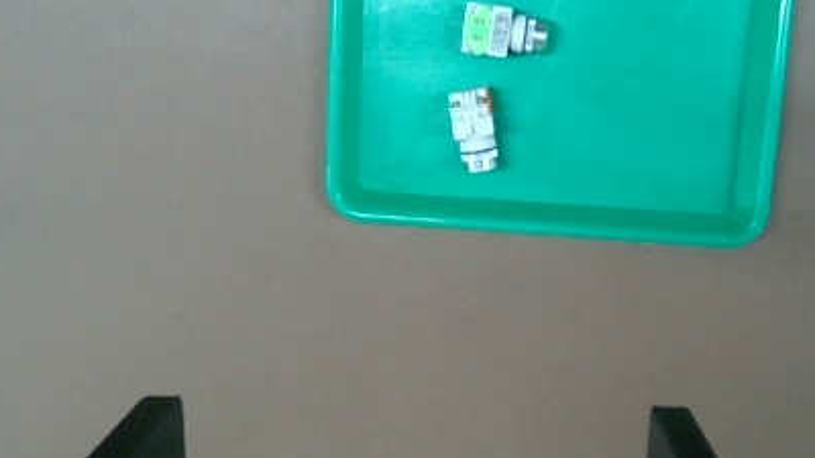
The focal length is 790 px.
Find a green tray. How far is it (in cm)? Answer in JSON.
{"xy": [638, 125], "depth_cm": 61.1}
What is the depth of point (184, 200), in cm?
65.1
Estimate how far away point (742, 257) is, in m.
0.624
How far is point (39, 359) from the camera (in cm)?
68.6
